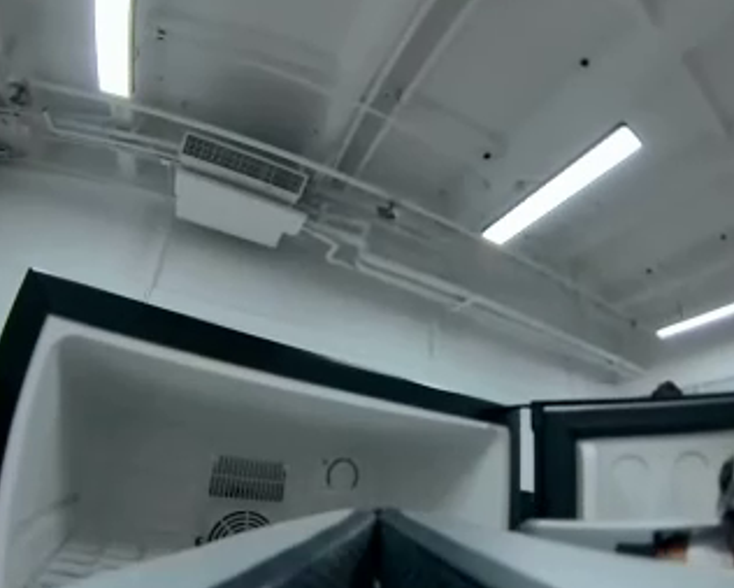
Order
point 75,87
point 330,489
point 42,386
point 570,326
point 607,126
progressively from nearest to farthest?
point 42,386, point 330,489, point 75,87, point 607,126, point 570,326

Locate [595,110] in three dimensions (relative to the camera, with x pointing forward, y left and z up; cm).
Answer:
(231.2, -173.1, 144.3)

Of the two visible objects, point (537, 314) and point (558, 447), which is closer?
point (558, 447)

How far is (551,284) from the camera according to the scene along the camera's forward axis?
13.788 ft

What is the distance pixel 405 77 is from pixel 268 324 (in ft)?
6.79

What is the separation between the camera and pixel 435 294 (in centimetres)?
329.2

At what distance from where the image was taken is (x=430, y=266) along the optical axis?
11.049 feet

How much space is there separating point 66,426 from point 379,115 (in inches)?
93.21

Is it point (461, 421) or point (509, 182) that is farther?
point (509, 182)

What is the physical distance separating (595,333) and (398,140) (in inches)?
149.18

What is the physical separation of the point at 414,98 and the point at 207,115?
155.4cm

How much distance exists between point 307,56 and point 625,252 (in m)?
3.87

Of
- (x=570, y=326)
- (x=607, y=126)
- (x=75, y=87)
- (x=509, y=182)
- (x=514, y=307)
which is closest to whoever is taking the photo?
(x=75, y=87)

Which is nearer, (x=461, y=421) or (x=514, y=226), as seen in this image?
(x=461, y=421)

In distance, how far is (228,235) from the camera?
291.3 cm

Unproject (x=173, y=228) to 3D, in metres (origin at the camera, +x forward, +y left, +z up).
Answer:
(2.706, 1.607, 0.575)

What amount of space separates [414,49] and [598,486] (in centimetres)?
241.3

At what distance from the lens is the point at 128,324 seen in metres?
0.17

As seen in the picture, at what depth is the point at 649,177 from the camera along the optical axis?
272.2 centimetres

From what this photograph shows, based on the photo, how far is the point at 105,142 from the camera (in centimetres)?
222.1

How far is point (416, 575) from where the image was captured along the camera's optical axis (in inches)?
3.01

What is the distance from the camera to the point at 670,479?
22.3cm

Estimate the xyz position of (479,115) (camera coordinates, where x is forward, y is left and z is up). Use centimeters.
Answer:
(252.7, -85.5, 138.1)
